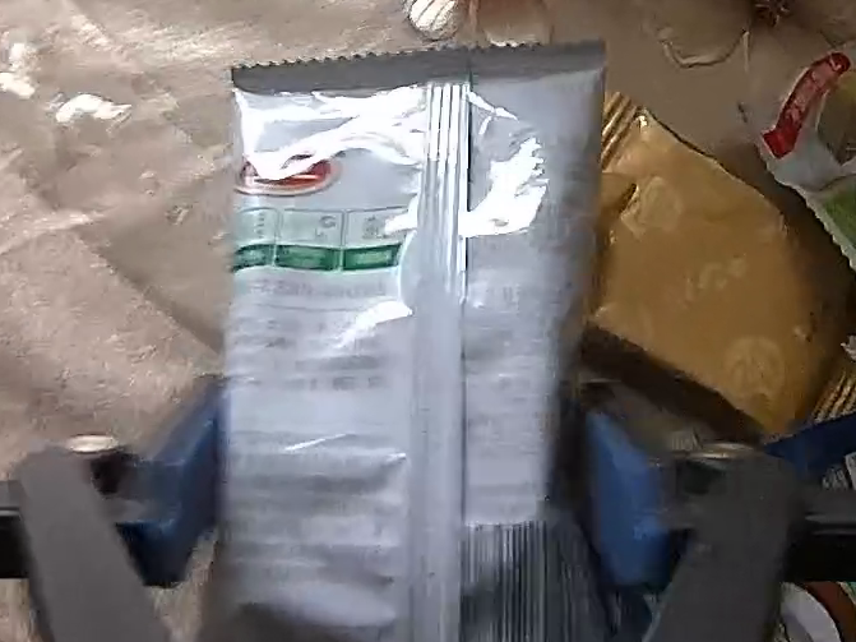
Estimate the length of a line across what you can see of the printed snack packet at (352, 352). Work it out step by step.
Real size ≈ 5.1 cm
Opposite edges: (226, 348), (570, 359)
Size in the image = √((570 − 226)² + (359 − 348)²) = 344 px
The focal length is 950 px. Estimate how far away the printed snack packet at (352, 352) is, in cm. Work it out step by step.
Distance = focal length × real size ÷ size in the image = 950 × 5.1 ÷ 344 = 14.1 cm
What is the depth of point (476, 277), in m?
0.14
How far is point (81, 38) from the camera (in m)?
0.19
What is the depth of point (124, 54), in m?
0.19
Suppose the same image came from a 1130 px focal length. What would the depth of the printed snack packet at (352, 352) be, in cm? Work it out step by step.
Distance = focal length × real size ÷ size in the image = 1130 × 5.1 ÷ 344 = 16.8 cm
